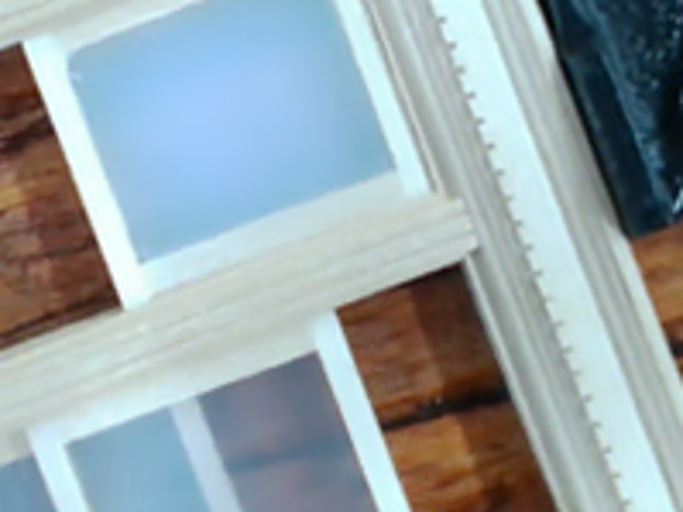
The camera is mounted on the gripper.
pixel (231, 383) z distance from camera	28.3 centimetres.
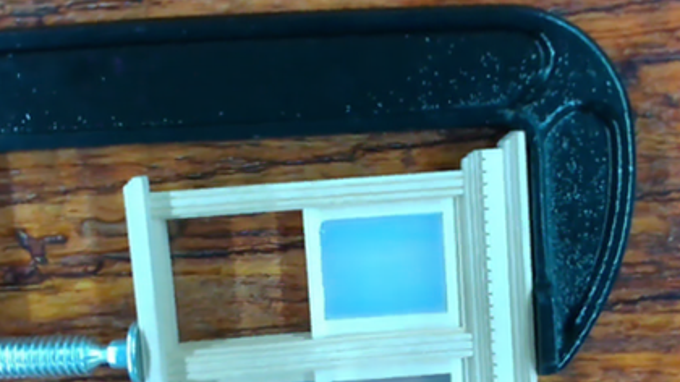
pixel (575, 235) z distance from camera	27.6 centimetres.
